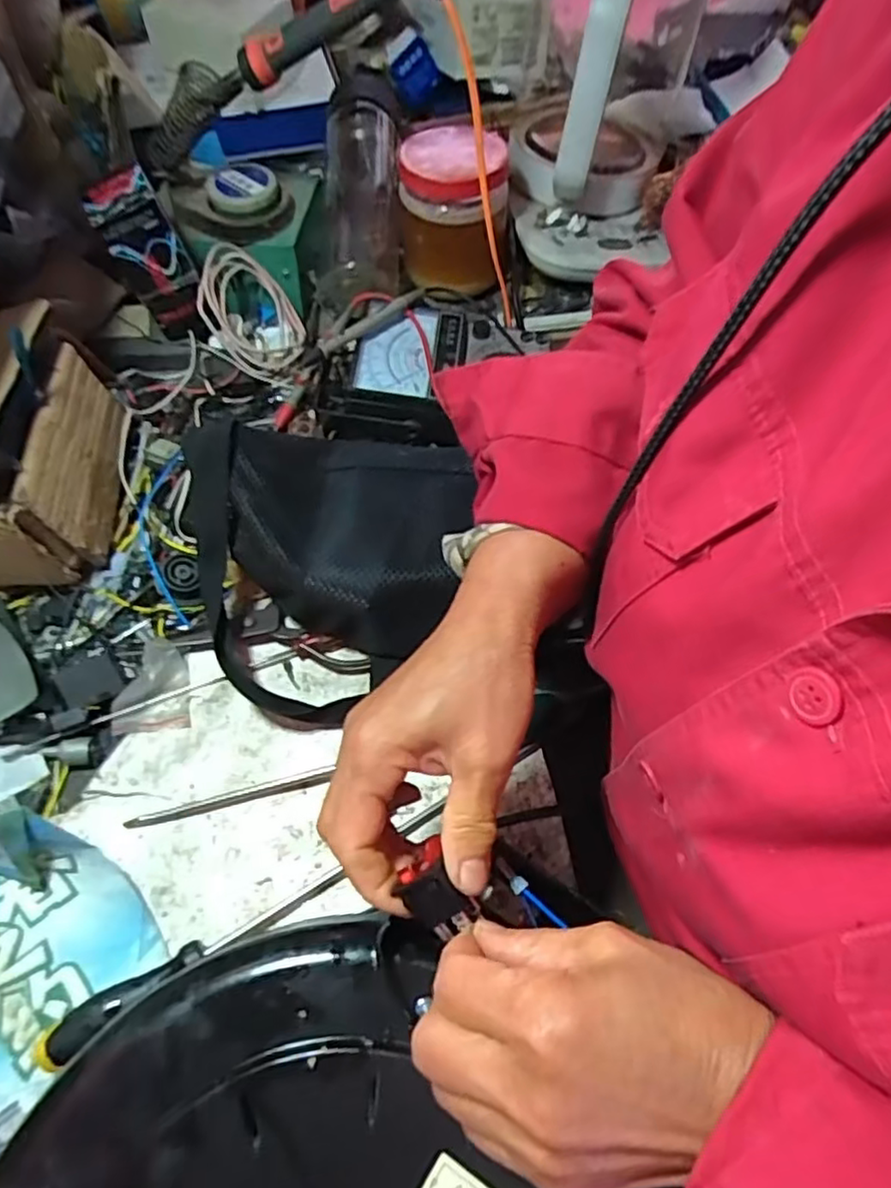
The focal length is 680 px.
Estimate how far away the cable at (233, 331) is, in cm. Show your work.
Edge pixels: (202, 266), (296, 366)
Actual size ≈ 11.6 cm
Size in pixels = √((296 - 202)² + (366 - 266)²) = 137 px
Depth = focal length · actual size / size in pixels = 680 · 11.6 / 137 = 57.6 cm
